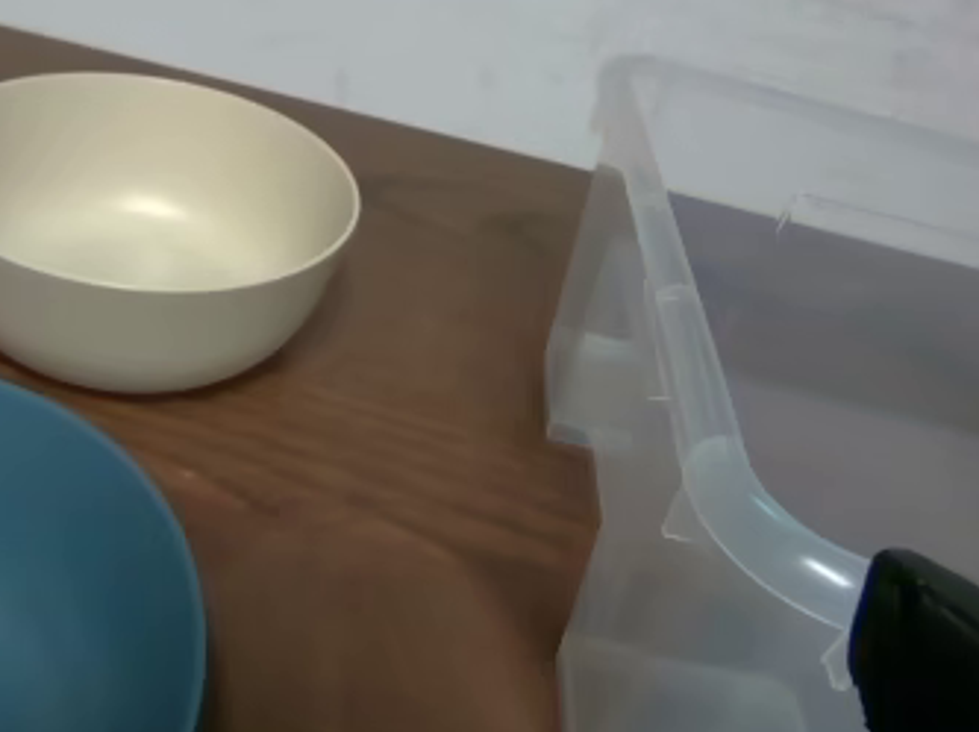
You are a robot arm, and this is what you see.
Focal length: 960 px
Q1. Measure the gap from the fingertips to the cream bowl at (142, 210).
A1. 37.4 cm

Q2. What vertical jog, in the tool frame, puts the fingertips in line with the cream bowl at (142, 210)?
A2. down: 9.9 cm

